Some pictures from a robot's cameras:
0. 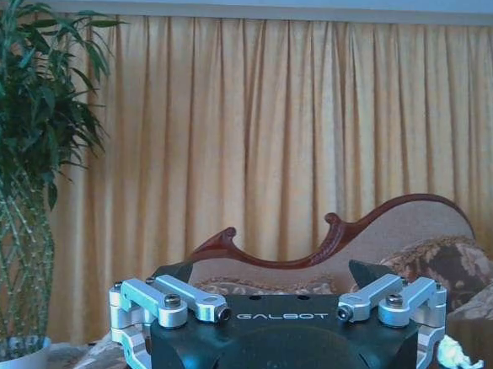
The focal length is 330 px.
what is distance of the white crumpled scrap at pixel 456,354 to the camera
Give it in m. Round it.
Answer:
The white crumpled scrap at pixel 456,354 sits about 0.4 m away.
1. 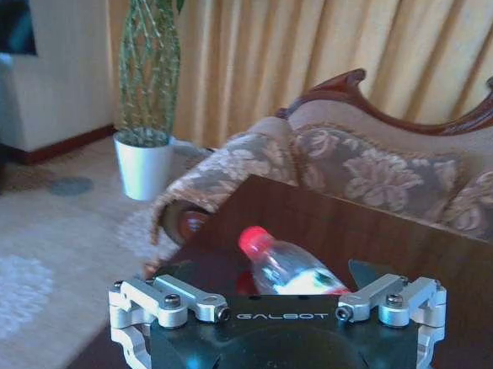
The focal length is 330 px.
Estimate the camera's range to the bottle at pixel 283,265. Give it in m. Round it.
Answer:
0.3 m, roughly.
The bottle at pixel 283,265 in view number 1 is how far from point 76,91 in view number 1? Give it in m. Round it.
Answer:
About 2.5 m.
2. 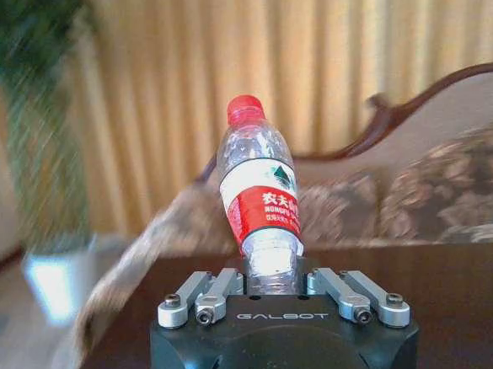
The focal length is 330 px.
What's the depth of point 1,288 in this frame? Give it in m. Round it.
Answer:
About 2.0 m.
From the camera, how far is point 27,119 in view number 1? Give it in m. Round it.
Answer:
That's 2.1 m.
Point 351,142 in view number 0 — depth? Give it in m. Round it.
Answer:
2.4 m.
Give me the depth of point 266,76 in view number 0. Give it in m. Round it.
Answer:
It's 2.4 m away.
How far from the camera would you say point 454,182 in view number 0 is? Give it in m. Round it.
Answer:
Depth: 2.4 m.
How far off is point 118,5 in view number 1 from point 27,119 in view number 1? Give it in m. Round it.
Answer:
Roughly 1.0 m in a straight line.
